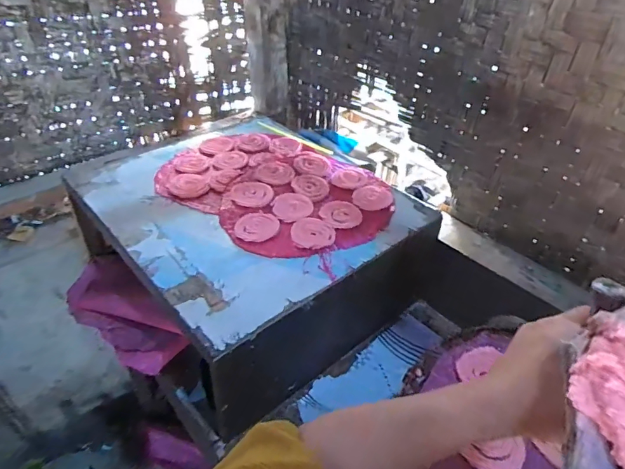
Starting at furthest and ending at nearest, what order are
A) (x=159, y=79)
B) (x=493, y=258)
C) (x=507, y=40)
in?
(x=159, y=79) → (x=493, y=258) → (x=507, y=40)

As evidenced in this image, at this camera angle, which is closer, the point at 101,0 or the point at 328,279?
the point at 328,279

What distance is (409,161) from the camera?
49.60 inches

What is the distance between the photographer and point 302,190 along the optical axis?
35.81 inches

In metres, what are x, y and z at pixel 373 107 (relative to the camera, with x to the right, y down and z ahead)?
(0.216, -0.447, 1.527)

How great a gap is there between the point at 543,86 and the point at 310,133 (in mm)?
761

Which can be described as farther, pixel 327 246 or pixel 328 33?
pixel 328 33

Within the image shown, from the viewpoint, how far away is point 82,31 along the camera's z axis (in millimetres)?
1099

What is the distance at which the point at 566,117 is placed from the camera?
793 millimetres

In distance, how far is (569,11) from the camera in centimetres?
71.9

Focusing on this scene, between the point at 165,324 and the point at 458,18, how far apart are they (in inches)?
33.17

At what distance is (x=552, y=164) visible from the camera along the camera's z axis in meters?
0.858

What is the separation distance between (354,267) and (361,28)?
69.8cm

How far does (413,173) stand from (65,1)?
39.11 inches

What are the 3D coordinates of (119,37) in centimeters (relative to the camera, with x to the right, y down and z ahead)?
(-51.0, -52.2, 114.6)

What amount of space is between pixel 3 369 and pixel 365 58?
1.283 meters

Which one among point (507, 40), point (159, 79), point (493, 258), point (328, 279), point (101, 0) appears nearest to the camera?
point (328, 279)

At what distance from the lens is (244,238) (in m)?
0.786

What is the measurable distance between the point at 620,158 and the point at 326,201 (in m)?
0.531

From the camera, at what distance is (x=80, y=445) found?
4.771 feet

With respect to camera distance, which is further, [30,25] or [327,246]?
[30,25]

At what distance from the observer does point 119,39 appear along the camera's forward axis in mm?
1149

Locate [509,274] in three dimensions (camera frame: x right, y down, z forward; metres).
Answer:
(0.431, 0.088, 0.949)
